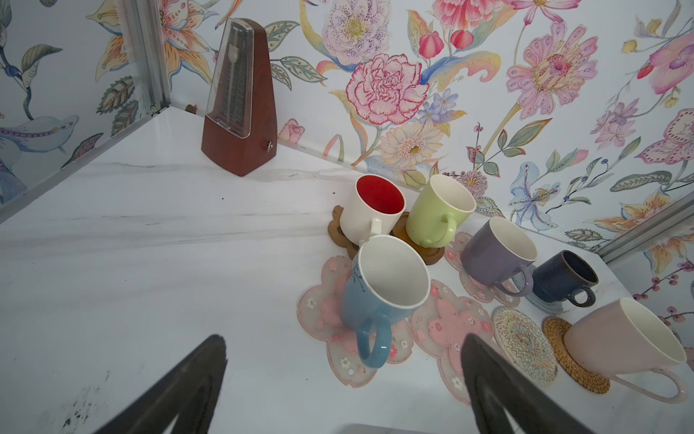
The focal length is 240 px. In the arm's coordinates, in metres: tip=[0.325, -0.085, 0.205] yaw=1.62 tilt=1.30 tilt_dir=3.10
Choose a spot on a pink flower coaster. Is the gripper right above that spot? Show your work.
Pink flower coaster: pixel (319, 306)
Going straight down, the gripper lands at: (273, 432)
Gap right in the picture ≈ 0.035 m
Gap up in the picture ≈ 0.117 m
Picture right, in the arm's axes = (cos(yaw), sin(yaw)) = (cos(1.62), sin(1.62)) = (-0.049, 0.999)
Picture up, in the arm's axes = (-sin(yaw), cos(yaw)) = (-0.999, -0.049)
Move = gap right × picture right + gap up × picture up = 0.035 × (-0.049, 0.999) + 0.117 × (-0.999, -0.049) = (-0.119, 0.029) m
Target = tip + move = (0.325, -0.085) + (-0.119, 0.029) = (0.206, -0.056) m
Length of the move = √((-0.119)² + 0.029²) = 0.122 m
Lined up (within 0.02 m)? 0.122 ≥ 0.02, so no
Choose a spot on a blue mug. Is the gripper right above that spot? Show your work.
Blue mug: pixel (396, 290)
Going straight down, the gripper lands at: (273, 432)
Gap right in the picture ≈ 0.114 m
Gap up in the picture ≈ 0.118 m
Picture right, in the arm's axes = (cos(yaw), sin(yaw)) = (cos(1.62), sin(1.62)) = (-0.049, 0.999)
Picture up, in the arm's axes = (-sin(yaw), cos(yaw)) = (-0.999, -0.049)
Move = gap right × picture right + gap up × picture up = 0.114 × (-0.049, 0.999) + 0.118 × (-0.999, -0.049) = (-0.123, 0.108) m
Target = tip + move = (0.325, -0.085) + (-0.123, 0.108) = (0.202, 0.023) m
Length of the move = √((-0.123)² + 0.108²) = 0.164 m
Lined up (within 0.02 m)? 0.164 ≥ 0.02, so no
